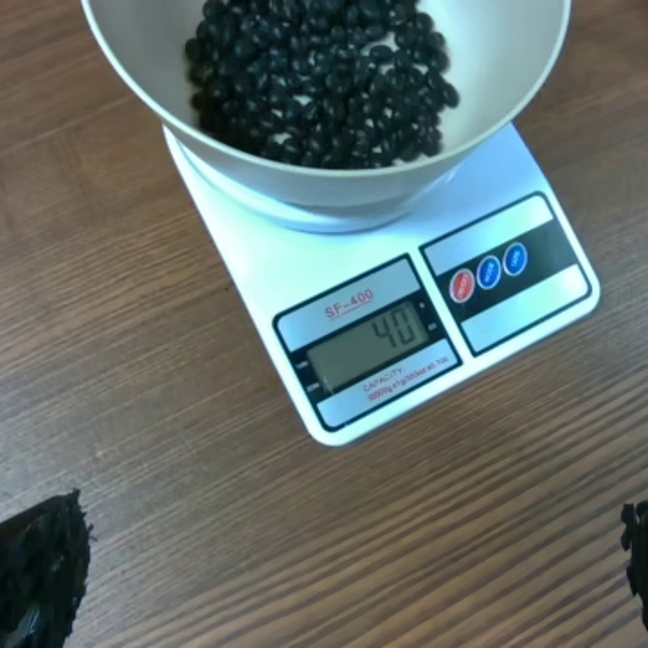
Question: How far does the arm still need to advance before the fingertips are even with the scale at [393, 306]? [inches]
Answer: 6.4 inches.

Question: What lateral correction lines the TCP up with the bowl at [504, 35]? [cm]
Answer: 5.3 centimeters right.

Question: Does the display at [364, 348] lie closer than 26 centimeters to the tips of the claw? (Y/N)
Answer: Y.

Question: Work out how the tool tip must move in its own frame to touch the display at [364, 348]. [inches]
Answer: 0.1 inches left, 1.9 inches down, 6.0 inches forward.

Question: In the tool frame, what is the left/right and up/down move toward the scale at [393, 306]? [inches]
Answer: 0.4 inches right, 1.3 inches down.

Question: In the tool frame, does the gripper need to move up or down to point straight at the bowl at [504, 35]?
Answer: Up.

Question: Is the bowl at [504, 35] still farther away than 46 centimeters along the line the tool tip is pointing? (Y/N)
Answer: N.

